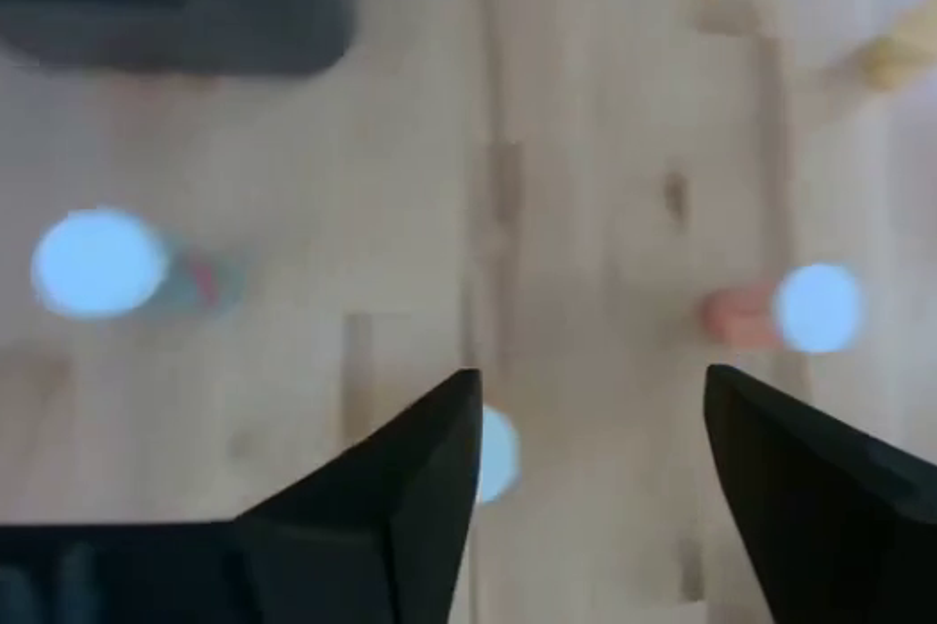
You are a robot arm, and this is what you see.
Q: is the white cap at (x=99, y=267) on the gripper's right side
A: No
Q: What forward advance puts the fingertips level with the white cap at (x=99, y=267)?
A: 4.1 cm
